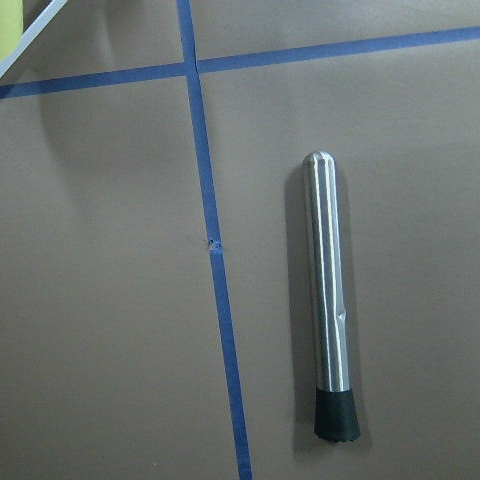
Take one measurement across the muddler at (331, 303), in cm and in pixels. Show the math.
True size ≈ 21.1 cm
Endpoints: (325, 152), (337, 442)
Apparent size = √((337 - 325)² + (442 - 152)²) = 290 px
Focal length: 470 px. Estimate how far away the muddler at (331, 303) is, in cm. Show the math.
Depth = focal length · true size / apparent size = 470 · 21.1 / 290 = 34.2 cm
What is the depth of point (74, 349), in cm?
35.0
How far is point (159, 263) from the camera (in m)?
0.351
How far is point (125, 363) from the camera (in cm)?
35.1
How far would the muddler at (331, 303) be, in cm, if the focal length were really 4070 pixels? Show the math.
Depth = focal length · true size / apparent size = 4070 · 21.1 / 290 = 296.1 cm
